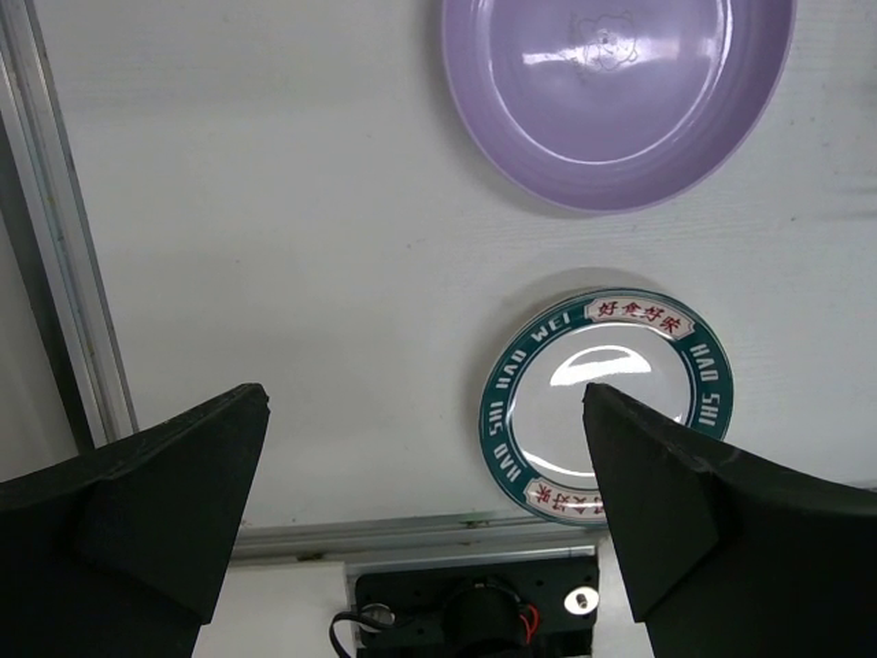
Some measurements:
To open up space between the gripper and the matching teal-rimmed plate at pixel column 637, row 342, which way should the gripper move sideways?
left
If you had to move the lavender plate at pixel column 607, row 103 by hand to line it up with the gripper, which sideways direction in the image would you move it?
left
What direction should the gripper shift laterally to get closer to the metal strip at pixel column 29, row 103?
left
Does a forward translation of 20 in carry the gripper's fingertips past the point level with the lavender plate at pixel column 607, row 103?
yes
